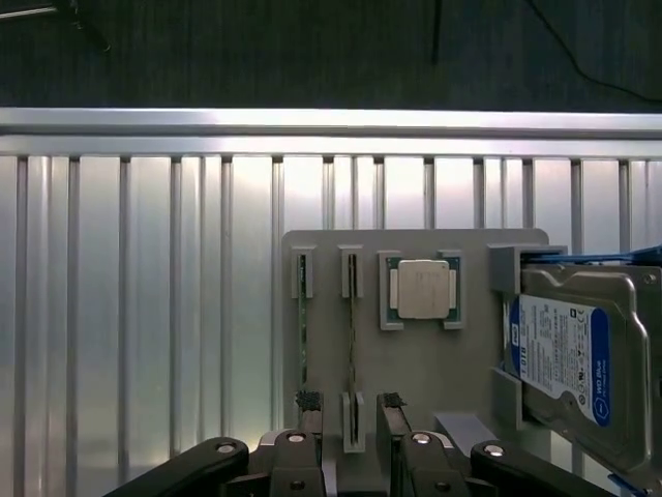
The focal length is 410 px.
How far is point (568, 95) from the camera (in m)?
1.218
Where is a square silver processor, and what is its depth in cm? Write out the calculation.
Position in the image: (424, 289)
Edges: (423, 260), (423, 318)
Size in the image = 318 - 260 = 58 px
Physical size ≈ 4.3 cm
Depth = focal length × physical size / size in the image = 410 × 4.3 / 58 = 30.4 cm
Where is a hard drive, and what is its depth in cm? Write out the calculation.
Position in the image: (584, 323)
Edges: (583, 265), (583, 448)
Size in the image = 448 - 265 = 183 px
Physical size ≈ 9.8 cm
Depth = focal length × physical size / size in the image = 410 × 9.8 / 183 = 22.0 cm
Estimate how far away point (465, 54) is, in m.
1.206
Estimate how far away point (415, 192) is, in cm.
32.2
